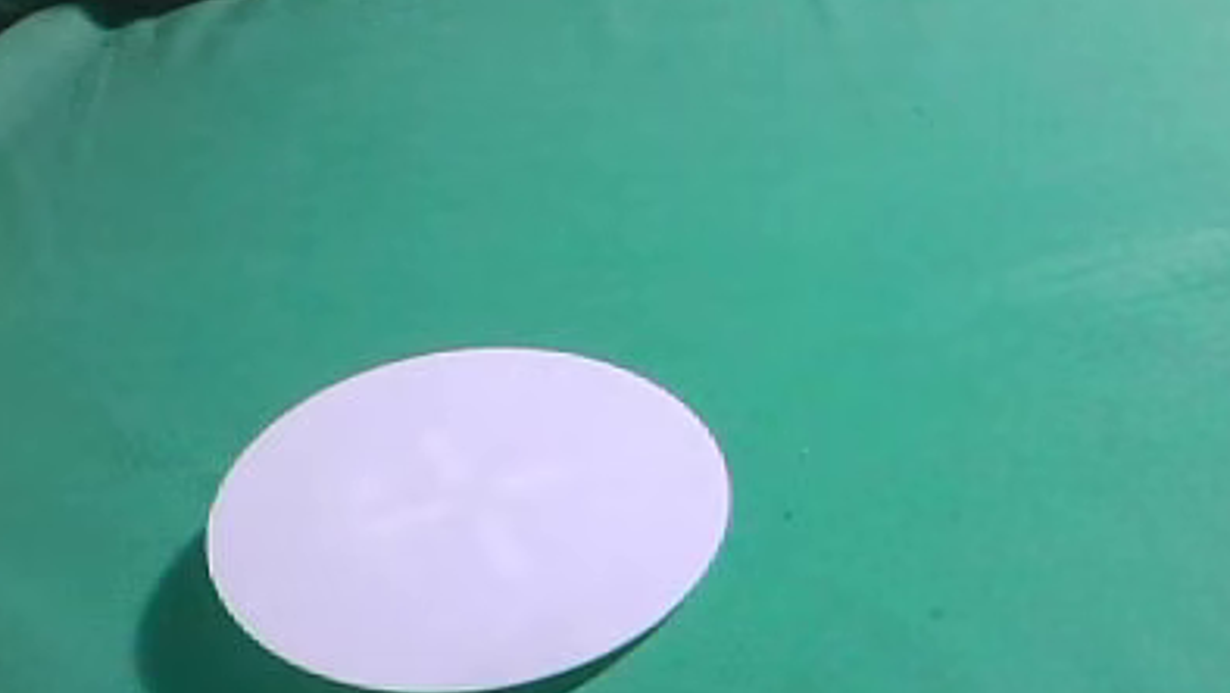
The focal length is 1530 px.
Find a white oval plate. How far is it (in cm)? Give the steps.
Location: (472, 519)
Edge pixels: (206, 554), (733, 488)
Size in the image = √((733 − 206)² + (554 − 488)²) = 531 px
Real size ≈ 11.9 cm
Distance = focal length × real size / size in the image = 1530 × 11.9 / 531 = 34.3 cm
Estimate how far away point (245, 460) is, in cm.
37.0
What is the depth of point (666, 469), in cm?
35.4
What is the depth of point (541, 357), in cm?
39.2
